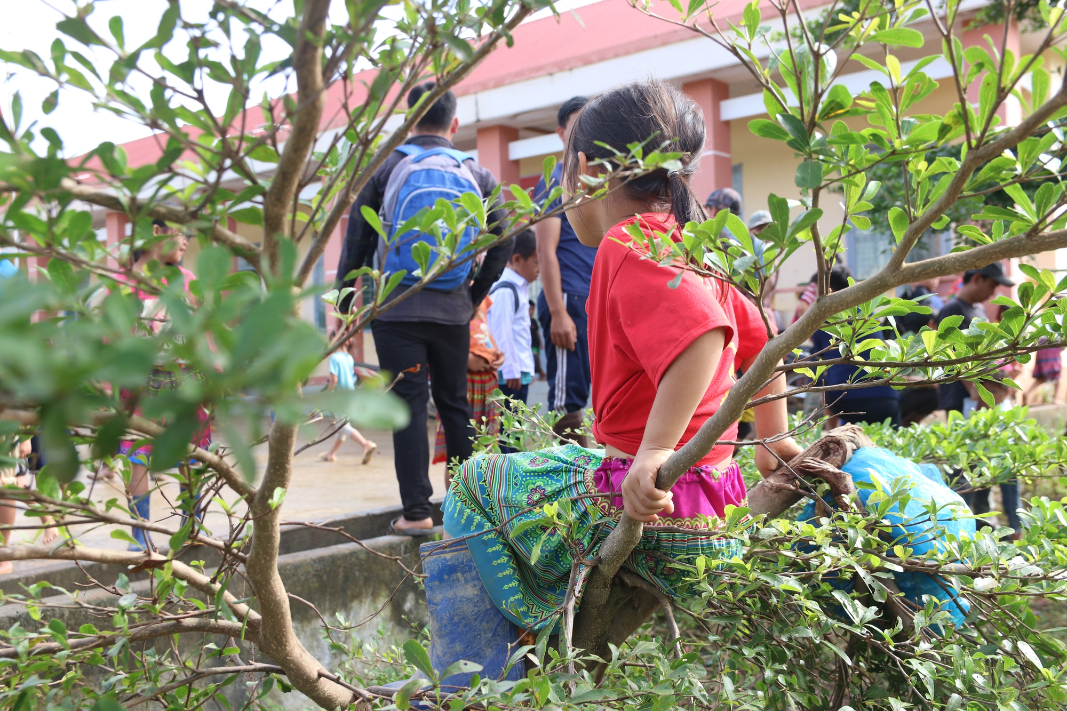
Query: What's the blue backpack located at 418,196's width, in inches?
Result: ~12.8 inches
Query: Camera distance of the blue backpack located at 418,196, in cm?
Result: ~389.4 centimeters
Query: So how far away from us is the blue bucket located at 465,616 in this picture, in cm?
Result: ~266.7 centimeters
